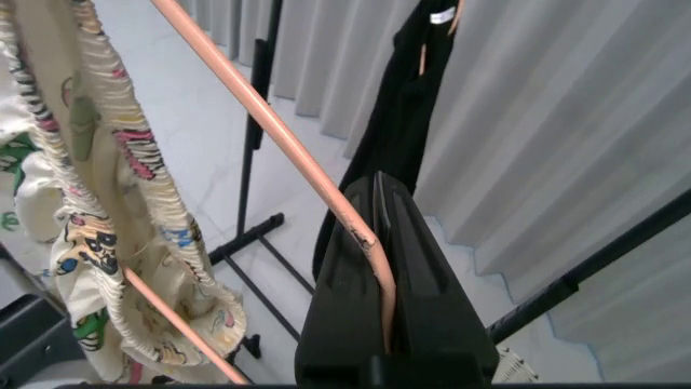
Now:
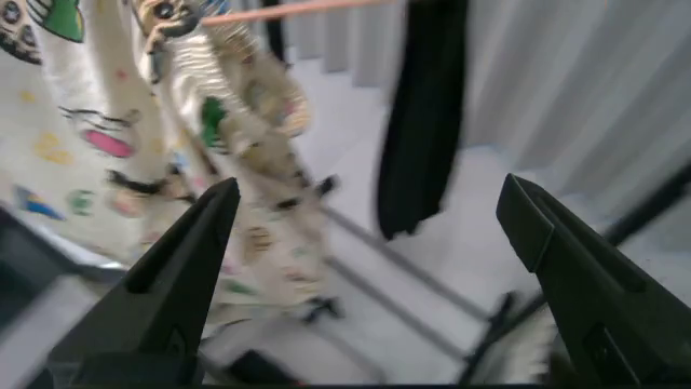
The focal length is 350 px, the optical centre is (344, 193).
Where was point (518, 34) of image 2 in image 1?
[472, 126]
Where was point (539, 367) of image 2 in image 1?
out of view
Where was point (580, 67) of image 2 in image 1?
[516, 166]
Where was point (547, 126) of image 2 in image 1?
[483, 210]
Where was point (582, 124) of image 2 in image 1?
[511, 215]
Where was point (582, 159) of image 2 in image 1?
[507, 245]
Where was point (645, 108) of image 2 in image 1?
[561, 213]
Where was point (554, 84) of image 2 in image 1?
[494, 175]
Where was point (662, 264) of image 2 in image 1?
[558, 352]
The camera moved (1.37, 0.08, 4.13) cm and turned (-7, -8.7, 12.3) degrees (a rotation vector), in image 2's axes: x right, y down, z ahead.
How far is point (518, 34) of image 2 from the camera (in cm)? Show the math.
Match in image 1: (472, 126)
Lens distortion: small
Without the rotation = (472, 126) rotated by (7, 8.7, -12.3) degrees = (518, 39)
Shift in y = 39 - 34 = 5 px, too small to triangulate
Estimated depth ~ 108.2 cm
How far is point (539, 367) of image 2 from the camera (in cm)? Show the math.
Match in image 1: out of view, so can't triangulate
Estimated depth ~ 55.7 cm
